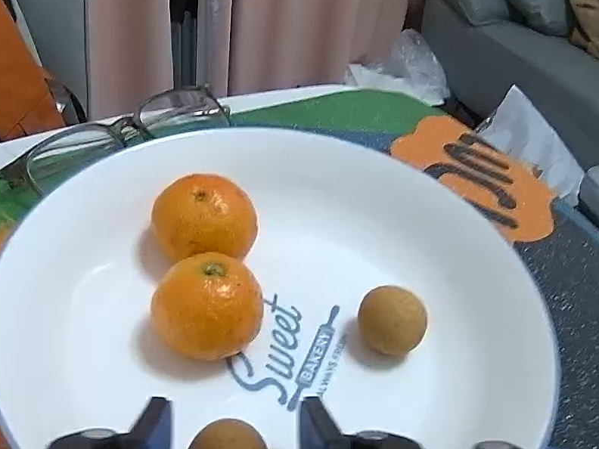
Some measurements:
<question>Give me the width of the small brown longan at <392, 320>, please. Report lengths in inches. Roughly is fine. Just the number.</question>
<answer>1</answer>
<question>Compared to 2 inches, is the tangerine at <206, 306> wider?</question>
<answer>nope</answer>
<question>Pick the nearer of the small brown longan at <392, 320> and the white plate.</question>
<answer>small brown longan</answer>
